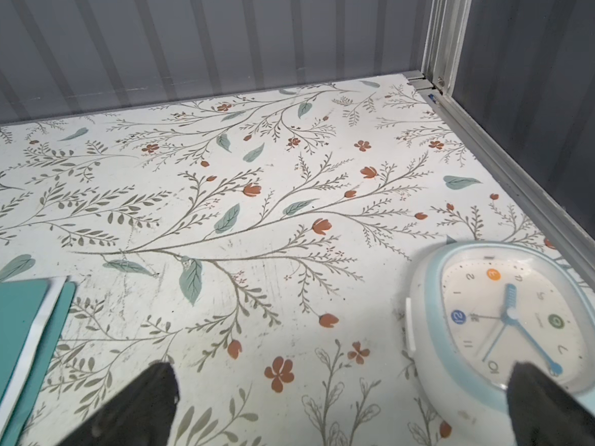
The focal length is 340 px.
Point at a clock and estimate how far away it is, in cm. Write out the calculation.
Pixel: (498, 309)
Edge pixels: (417, 374), (589, 303)
Apparent span = √((589 - 417)² + (374 - 303)²) = 186 px
True span ≈ 9.6 cm
Depth = focal length × true span / apparent span = 340 × 9.6 / 186 = 17.5 cm
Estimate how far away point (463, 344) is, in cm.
17.3
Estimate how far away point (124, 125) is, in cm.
37.3
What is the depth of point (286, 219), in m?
0.275
